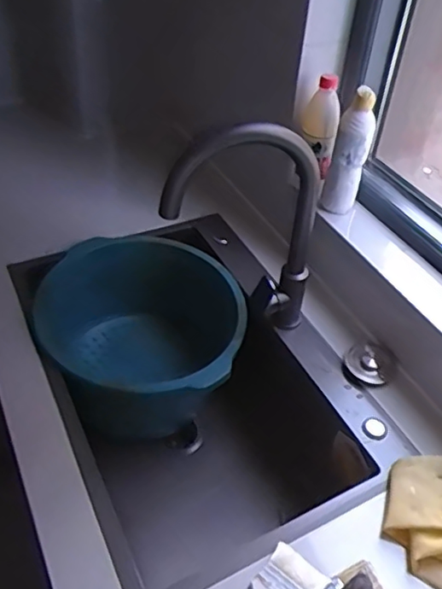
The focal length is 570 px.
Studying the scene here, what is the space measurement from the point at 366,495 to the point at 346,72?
721mm

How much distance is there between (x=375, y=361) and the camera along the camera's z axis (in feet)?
3.150

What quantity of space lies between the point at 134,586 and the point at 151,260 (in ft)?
1.960

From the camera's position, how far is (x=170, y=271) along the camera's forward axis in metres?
1.200

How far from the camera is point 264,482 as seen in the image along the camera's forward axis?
1.100 metres

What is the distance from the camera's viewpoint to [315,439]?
42.88 inches

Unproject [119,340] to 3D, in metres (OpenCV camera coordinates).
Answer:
(-0.205, 0.092, 1.187)

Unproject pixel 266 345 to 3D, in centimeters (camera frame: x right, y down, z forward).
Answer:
(8.5, 9.3, 106.9)

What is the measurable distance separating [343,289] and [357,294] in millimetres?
23

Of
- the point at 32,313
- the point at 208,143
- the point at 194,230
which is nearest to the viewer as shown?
the point at 208,143

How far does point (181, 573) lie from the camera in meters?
1.082

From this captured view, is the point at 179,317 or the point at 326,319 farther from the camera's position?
the point at 179,317

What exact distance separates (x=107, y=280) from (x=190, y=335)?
0.715 ft

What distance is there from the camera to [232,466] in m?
1.107

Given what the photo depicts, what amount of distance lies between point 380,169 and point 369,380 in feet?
1.430

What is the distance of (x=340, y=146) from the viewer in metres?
1.001

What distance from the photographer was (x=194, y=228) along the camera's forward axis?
48.17 inches

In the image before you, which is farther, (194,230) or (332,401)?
(194,230)

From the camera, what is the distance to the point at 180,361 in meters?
1.219

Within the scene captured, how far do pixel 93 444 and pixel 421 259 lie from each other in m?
0.681

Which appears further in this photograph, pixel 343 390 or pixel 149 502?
pixel 149 502

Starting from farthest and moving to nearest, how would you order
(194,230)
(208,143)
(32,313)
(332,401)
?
(194,230), (32,313), (332,401), (208,143)

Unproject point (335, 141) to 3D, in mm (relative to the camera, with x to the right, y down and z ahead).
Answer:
(207, -276, 1012)
